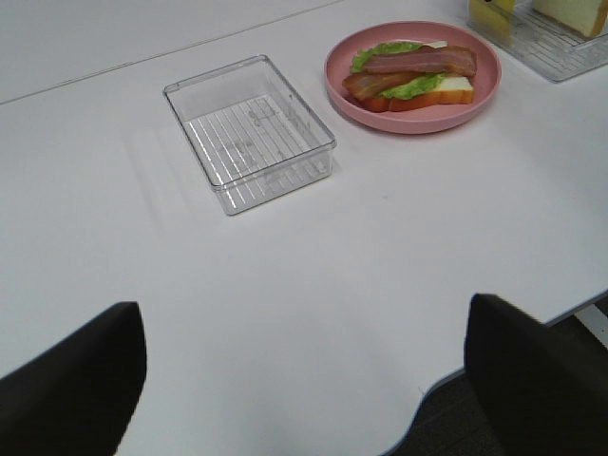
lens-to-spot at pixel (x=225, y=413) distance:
34.7cm
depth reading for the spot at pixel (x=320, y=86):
60.8cm
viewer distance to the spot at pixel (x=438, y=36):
62.2cm
